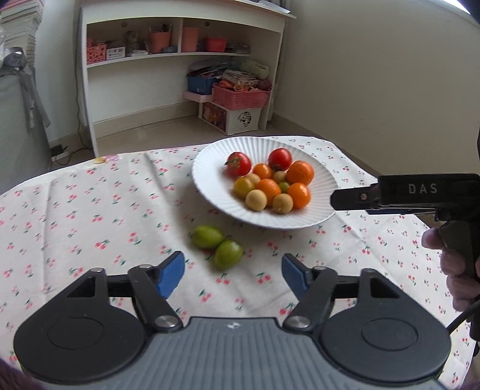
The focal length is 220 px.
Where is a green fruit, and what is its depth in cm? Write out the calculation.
Position in the image: (205, 237)
Endpoints: (192, 233), (221, 242)
Size in pixels = √((221 − 192)² + (242 − 233)²) = 30 px
Physical size ≈ 3.3 cm
Depth = focal length × physical size ÷ size in pixels = 220 × 3.3 ÷ 30 = 24.2 cm
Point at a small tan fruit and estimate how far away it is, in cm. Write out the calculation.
Position in the image: (282, 202)
Endpoints: (272, 203), (293, 203)
Size in pixels = 293 − 272 = 21 px
Physical size ≈ 2.5 cm
Depth = focal length × physical size ÷ size in pixels = 220 × 2.5 ÷ 21 = 26.2 cm
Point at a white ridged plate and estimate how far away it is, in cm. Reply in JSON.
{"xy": [214, 184], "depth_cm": 29.2}
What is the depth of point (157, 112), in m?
1.24
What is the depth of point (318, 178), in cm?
33.2
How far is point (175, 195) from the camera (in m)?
0.31
